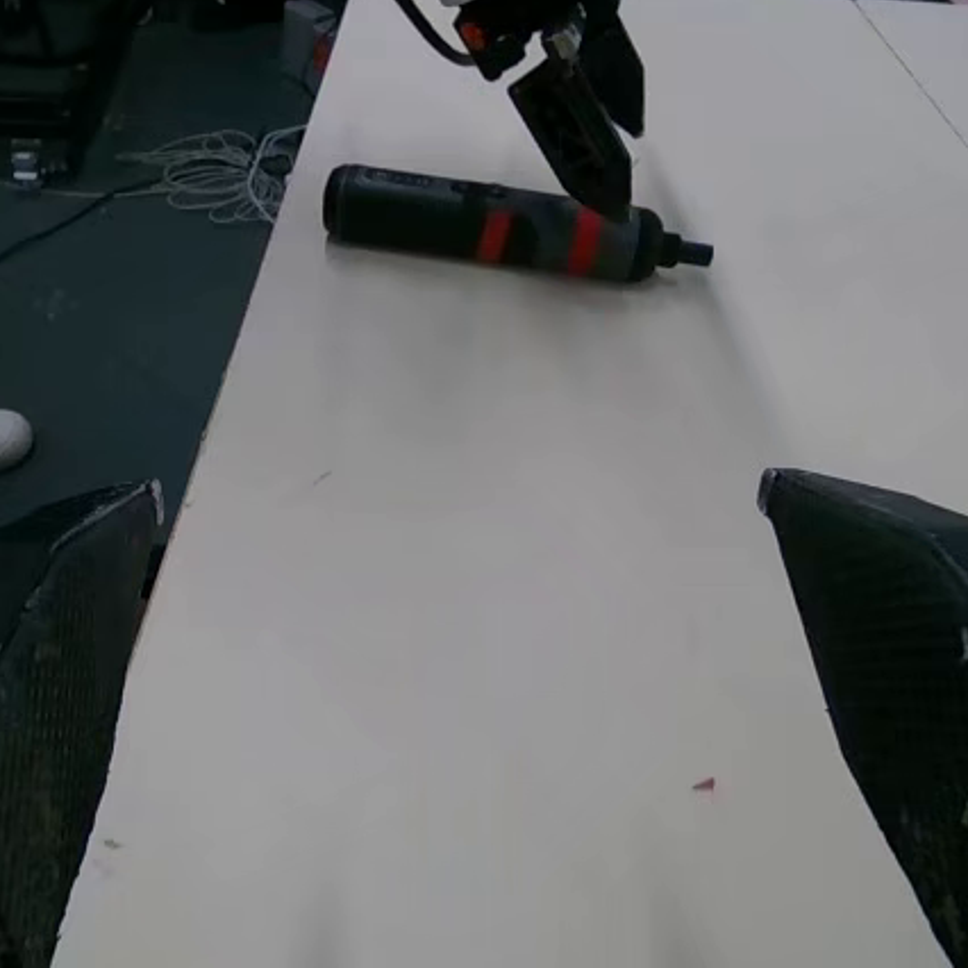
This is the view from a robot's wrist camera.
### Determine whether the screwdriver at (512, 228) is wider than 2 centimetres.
Yes

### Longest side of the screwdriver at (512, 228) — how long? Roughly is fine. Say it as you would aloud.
Seventeen centimetres

